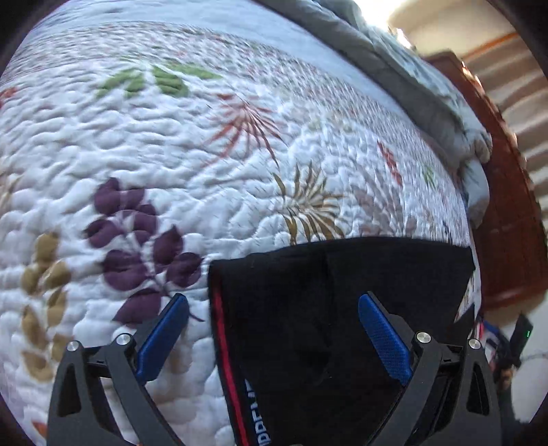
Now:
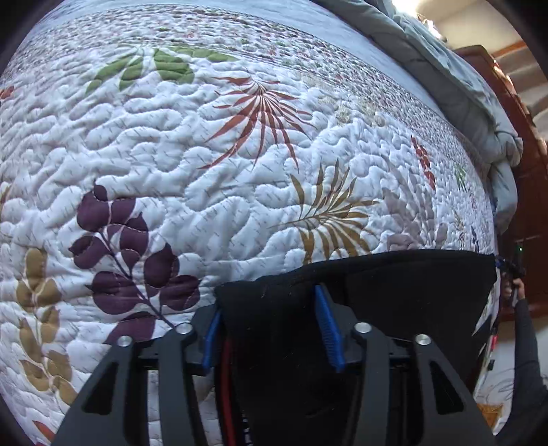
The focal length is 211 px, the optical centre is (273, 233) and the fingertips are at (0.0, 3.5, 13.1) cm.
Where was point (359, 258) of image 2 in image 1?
[337, 241]
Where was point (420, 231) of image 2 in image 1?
[389, 221]
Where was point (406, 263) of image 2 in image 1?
[377, 246]
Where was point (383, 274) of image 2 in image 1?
[357, 254]
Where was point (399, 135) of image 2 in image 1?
[365, 140]
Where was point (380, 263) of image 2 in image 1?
[353, 245]
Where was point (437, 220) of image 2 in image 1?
[405, 212]
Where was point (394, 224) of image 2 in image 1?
[364, 214]
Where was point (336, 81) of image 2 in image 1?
[308, 95]
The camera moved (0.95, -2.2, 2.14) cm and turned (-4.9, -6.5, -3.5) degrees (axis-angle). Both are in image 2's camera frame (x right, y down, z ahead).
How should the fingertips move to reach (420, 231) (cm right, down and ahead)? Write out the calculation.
Same point in image 1: (389, 221)
Lens distortion: large, but it has little effect on this depth
Without the rotation = (389, 221) rotated by (4.9, 6.5, 3.5) degrees = (425, 210)
Disparity in y = 210 − 231 = -21 px
Pixels from centre = 210 − 233 = -23 px
Depth = (focal length × move down − pixels from centre × move ahead) ÷ disparity = (211 × (-2.2) − (-23) × 2.14) ÷ (-21) = (-464.2 − (-49.22)) ÷ (-21) = -414.98 ÷ (-21) = 19.8 cm
Right of the camera ≈ 16.7 cm
Down from the camera ≈ -0.2 cm
From the fingertips = (right, down, depth) − fingertips = (16.7, -0.2, 19.8) − (0.0, 3.5, 13.1) = (16.7, -3.7, 6.7) cm
Would closing now pinch that exact spot? no
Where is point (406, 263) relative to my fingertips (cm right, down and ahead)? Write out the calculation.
Same point in image 1: (377, 246)
Lens distortion: too large to triangulate
Estimated depth ≈ 15.7 cm
Right of the camera ≈ 11.6 cm
Down from the camera ≈ 2.6 cm
From the fingertips = (right, down, depth) − fingertips = (11.6, 2.6, 15.7) − (0.0, 3.5, 13.1) = (11.6, -0.9, 2.6) cm
Would closing now pinch that exact spot? no
